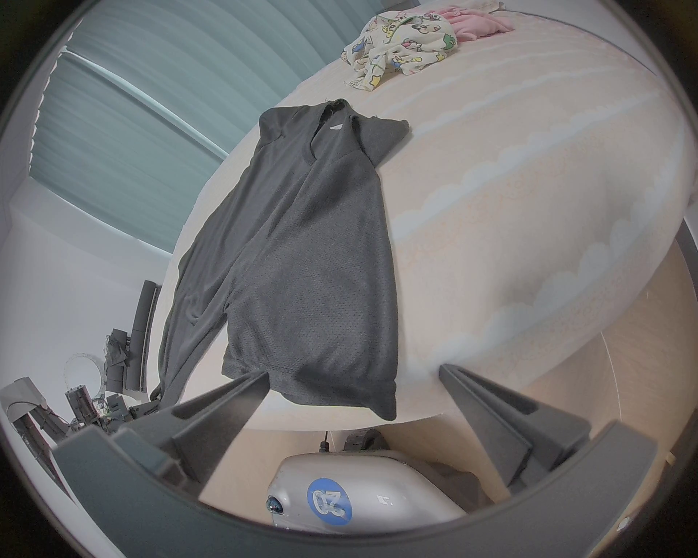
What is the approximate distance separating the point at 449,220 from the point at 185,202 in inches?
91.08

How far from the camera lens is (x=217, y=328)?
0.183 metres

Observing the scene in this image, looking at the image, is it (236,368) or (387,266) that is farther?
(236,368)

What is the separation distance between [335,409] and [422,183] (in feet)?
0.498

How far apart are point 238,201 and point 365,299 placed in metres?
0.317

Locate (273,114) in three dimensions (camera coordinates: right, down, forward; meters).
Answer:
(-0.161, -0.352, 0.306)

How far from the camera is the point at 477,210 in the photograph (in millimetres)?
85

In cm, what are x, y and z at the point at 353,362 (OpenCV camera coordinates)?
(0.2, 4.3, 9.3)

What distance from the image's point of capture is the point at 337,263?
115 millimetres

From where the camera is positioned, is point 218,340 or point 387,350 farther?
point 218,340

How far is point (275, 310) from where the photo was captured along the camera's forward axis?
131 millimetres

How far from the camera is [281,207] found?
0.182 m

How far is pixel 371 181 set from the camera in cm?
12.8

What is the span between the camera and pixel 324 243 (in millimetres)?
129

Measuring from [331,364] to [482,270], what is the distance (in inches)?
3.58

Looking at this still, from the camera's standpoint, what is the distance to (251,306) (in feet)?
0.469

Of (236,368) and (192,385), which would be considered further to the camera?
(192,385)

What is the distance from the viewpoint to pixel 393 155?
132mm

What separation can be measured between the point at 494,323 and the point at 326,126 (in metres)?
0.295

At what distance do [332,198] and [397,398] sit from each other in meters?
0.144

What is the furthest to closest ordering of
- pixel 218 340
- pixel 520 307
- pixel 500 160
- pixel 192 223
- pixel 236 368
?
pixel 192 223 > pixel 218 340 > pixel 236 368 > pixel 500 160 > pixel 520 307

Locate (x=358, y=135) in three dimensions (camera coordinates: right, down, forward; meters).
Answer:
(0.010, -0.144, 0.161)

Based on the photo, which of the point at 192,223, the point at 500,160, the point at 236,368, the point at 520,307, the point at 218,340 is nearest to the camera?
the point at 520,307
